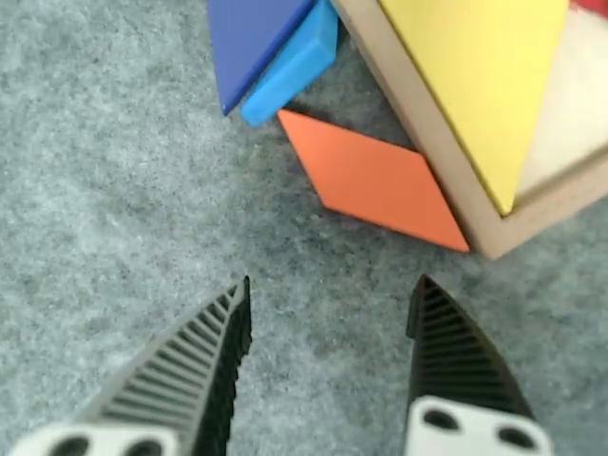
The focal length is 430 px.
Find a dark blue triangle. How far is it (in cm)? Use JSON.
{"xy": [250, 28], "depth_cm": 13.5}
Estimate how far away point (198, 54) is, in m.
0.14
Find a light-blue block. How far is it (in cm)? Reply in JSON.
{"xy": [309, 52], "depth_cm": 12.6}
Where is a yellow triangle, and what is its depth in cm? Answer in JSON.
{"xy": [482, 52], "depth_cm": 12.7}
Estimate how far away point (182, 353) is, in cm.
9.8
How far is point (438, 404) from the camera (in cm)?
7.0
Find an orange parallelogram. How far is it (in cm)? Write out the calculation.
Pixel: (370, 180)
Opposite edges: (362, 217), (386, 142)
Apparent span = sqrt((386 - 362)^2 + (217 - 142)^2) = 79 px
Real span ≈ 2.5 cm
Depth = focal length * real span / apparent span = 430 * 2.5 / 79 = 13.6 cm
